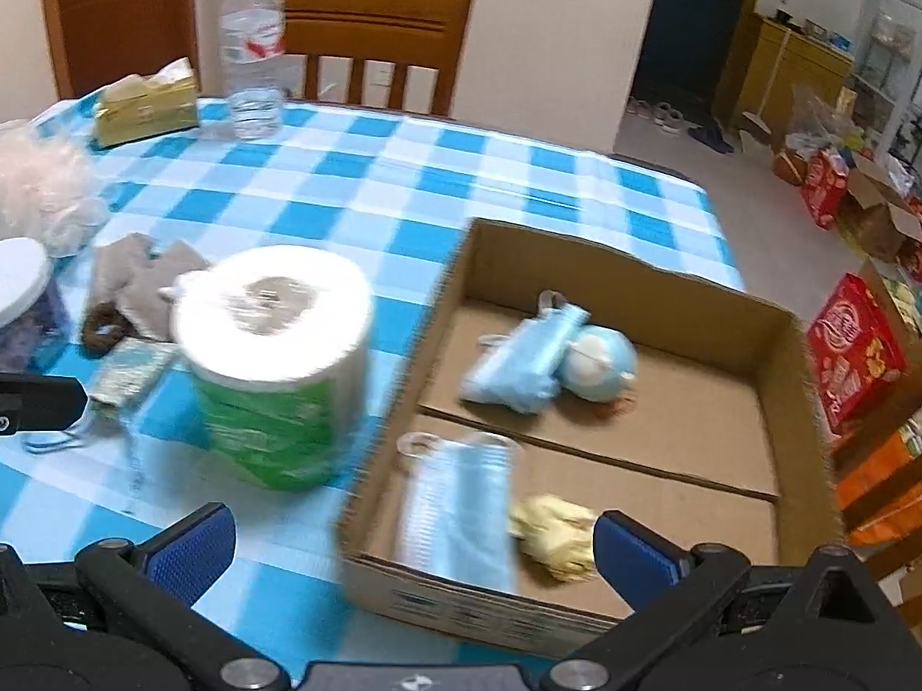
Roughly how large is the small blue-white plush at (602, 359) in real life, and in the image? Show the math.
Actual size ≈ 4.7 cm
Edge pixels: (585, 400), (615, 330)
Size in the image = √((615 − 585)² + (400 − 330)²) = 76 px
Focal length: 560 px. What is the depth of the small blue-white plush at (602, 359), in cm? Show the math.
Depth = focal length × actual size / size in the image = 560 × 4.7 / 76 = 34.6 cm
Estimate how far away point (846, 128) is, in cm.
262.5
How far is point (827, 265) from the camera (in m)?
2.111
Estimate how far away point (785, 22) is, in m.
2.540
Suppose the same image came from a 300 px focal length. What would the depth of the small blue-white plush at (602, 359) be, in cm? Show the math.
Depth = focal length × actual size / size in the image = 300 × 4.7 / 76 = 18.6 cm
